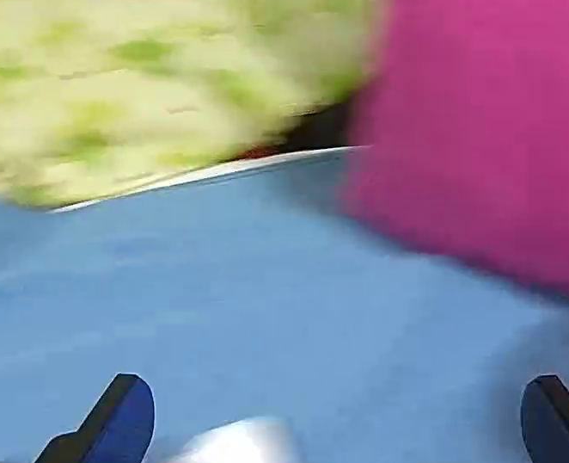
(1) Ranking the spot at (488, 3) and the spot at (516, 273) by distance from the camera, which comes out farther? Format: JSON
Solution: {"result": "spot at (516, 273)"}
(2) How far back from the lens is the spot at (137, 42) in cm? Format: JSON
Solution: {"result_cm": 83.4}
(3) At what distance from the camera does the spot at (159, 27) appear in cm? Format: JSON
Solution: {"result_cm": 84.3}
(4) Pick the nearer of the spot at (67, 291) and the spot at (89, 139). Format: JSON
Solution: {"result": "spot at (67, 291)"}
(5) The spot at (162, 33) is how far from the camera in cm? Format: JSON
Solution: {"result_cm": 84.3}
